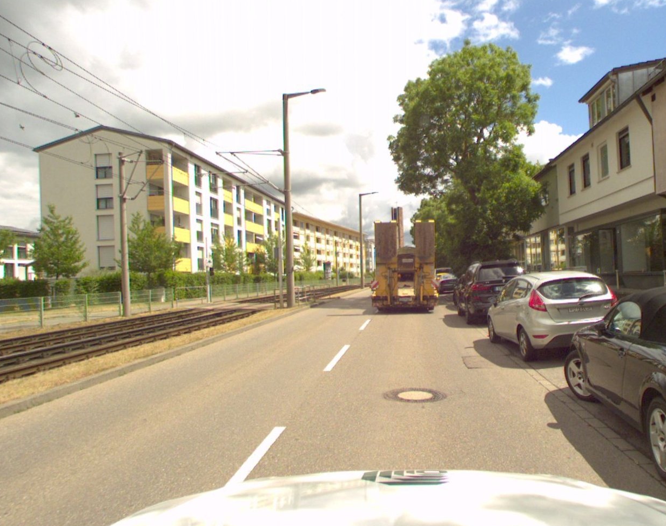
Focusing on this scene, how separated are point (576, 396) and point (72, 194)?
2032 inches

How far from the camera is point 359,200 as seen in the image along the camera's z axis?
176 ft

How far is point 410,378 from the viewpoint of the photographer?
24.4 ft

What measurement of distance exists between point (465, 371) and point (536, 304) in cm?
167

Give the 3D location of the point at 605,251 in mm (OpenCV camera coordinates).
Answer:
(11200, -460, 20140)

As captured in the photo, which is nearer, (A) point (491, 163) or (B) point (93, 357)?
(B) point (93, 357)

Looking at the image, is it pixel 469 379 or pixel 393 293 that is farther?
pixel 393 293

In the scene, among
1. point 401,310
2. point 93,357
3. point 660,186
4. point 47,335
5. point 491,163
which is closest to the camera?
point 93,357

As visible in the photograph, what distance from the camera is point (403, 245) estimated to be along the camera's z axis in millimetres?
30563

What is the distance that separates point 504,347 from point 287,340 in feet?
16.5

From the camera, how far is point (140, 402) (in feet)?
22.3

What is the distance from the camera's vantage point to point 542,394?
243 inches

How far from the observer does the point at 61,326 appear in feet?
67.2

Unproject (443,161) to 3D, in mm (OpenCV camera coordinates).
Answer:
(5581, -4939, 25362)

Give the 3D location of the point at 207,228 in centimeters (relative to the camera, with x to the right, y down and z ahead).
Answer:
(-1248, -351, 5636)

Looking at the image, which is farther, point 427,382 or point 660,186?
point 660,186

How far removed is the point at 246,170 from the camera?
23.8m

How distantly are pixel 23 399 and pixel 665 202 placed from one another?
1759cm

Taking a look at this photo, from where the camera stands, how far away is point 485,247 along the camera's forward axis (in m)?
27.9

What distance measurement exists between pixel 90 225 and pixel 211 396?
47403mm

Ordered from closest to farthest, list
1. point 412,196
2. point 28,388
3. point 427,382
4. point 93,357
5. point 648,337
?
point 648,337 < point 427,382 < point 28,388 < point 93,357 < point 412,196

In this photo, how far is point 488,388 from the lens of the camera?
21.8 feet

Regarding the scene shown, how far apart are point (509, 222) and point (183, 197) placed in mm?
34822
